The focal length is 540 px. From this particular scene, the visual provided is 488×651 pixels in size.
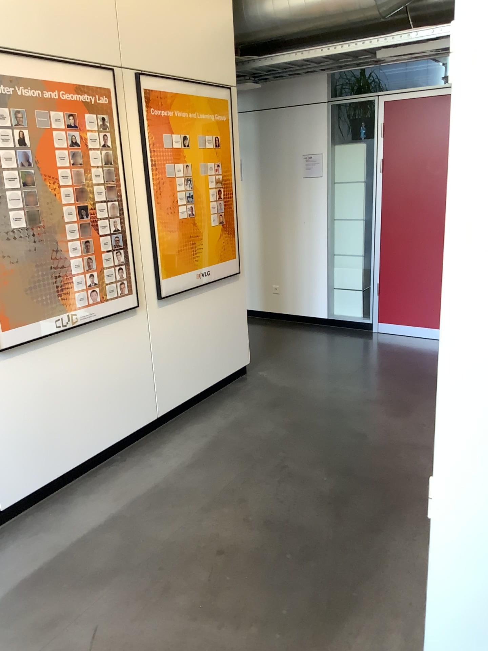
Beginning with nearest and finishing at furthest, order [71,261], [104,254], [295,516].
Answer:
[295,516] < [71,261] < [104,254]

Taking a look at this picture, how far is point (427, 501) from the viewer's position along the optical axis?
106 centimetres

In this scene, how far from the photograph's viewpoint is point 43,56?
252 cm

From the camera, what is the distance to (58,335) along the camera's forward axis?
108 inches

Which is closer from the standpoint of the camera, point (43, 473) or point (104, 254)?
point (43, 473)

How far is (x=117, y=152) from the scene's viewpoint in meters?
2.97

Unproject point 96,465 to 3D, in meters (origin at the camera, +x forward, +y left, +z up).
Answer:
(3.05, 0.83, -0.83)

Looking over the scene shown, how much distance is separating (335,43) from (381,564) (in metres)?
3.82

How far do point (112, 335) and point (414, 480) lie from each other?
71.6 inches

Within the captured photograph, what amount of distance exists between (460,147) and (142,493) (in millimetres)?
2442

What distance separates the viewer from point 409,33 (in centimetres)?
379

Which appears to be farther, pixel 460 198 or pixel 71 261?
pixel 71 261

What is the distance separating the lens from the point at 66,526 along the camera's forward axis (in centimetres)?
256

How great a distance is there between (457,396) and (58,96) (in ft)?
7.86

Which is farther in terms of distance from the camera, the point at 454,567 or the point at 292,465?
the point at 292,465

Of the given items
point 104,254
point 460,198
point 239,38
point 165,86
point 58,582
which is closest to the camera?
point 460,198

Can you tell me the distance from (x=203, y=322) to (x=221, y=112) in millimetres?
1459

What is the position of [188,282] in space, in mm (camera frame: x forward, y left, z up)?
(3625, 368, 242)

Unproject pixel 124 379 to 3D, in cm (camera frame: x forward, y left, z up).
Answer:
(323, 71, -36)

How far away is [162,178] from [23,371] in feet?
4.63

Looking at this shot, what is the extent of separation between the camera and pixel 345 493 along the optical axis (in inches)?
107

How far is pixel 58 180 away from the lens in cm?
263

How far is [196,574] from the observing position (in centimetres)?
221
